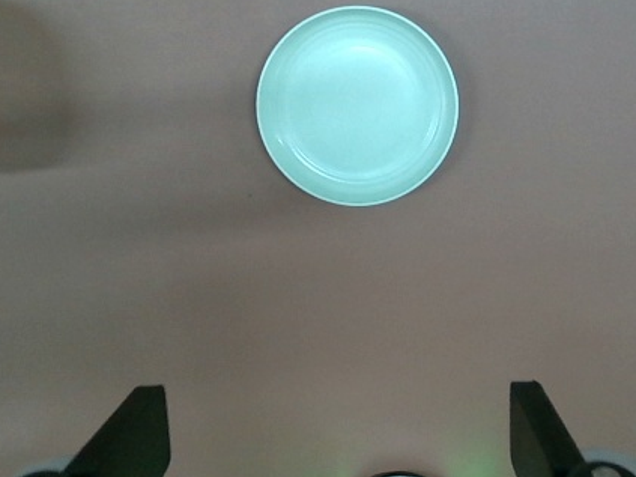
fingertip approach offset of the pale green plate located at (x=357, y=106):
0.438 metres.
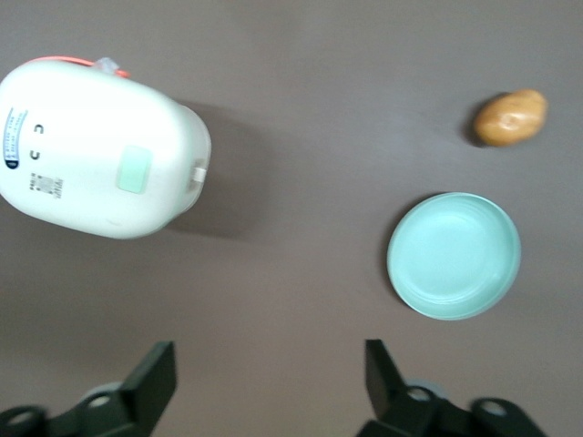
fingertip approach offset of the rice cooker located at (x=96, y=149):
0.188 metres.
